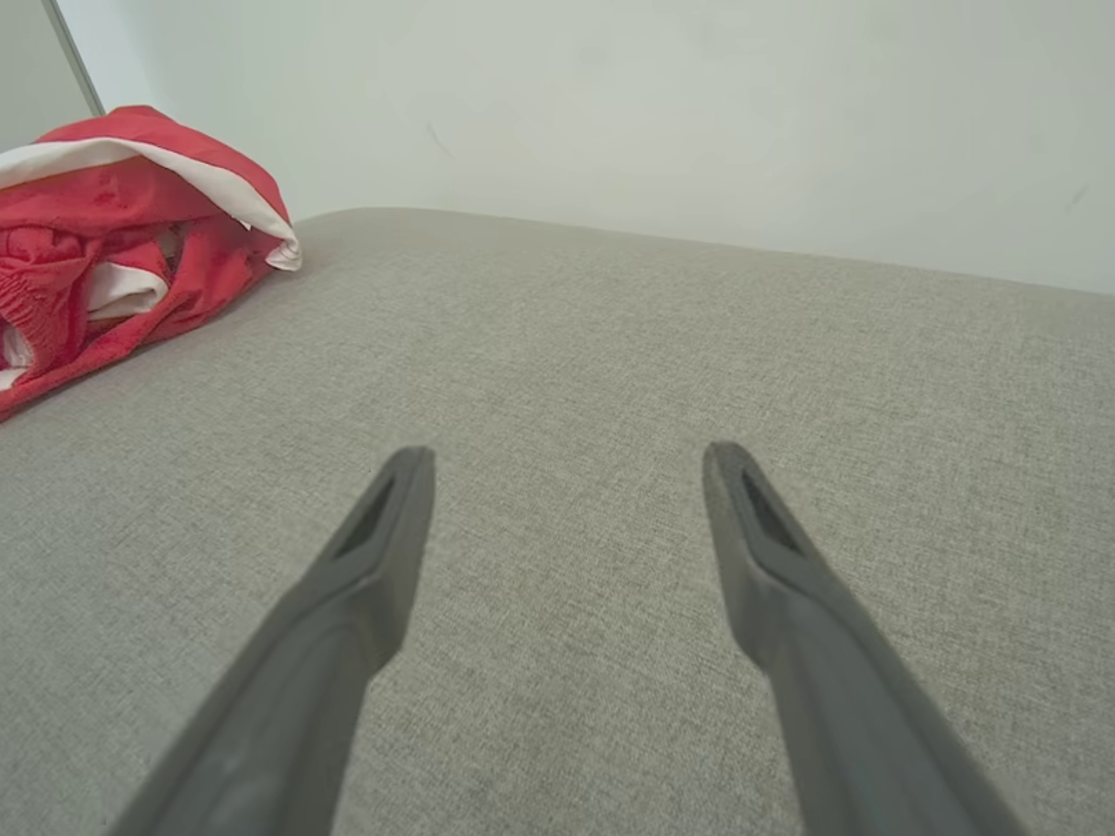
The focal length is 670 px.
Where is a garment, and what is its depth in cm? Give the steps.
Position in the image: (86, 245)
Edge pixels: (15, 149), (117, 358)
Size in pixels = sqrt((117 - 15)^2 + (358 - 149)^2) = 233 px
Real size: about 11.4 cm
Distance from the camera = focal length * real size / size in pixels = 670 * 11.4 / 233 = 32.8 cm
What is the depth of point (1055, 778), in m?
0.15
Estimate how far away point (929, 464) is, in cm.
22.7
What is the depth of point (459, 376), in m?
0.30
